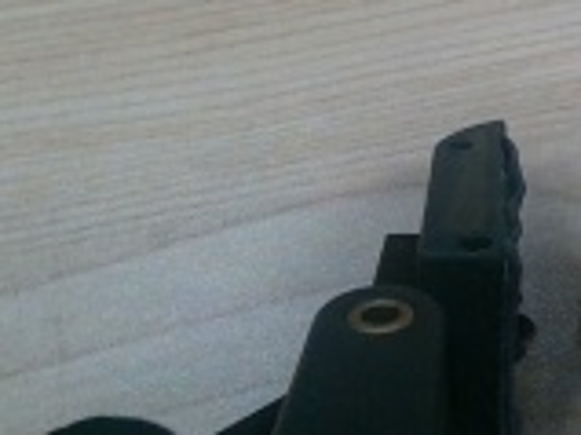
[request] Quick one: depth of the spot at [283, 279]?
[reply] About 4.5 inches.
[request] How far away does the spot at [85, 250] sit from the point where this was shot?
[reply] That's 4.8 inches.
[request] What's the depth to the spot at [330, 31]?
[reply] It's roughly 5.2 inches from the lens.
